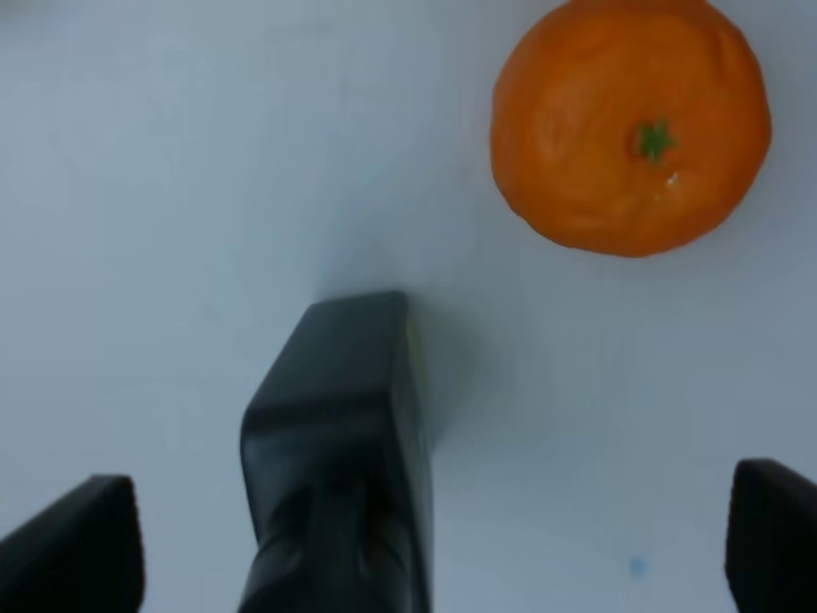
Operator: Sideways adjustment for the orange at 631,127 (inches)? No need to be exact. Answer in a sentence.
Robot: The horizontal offset in the image from the tool tip to the orange at 631,127 is 2 inches to the right.
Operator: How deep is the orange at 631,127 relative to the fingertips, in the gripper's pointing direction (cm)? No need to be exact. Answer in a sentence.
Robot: Moving straight along its axis, the tool tip reaches the level of the orange at 631,127 after 10 centimetres.
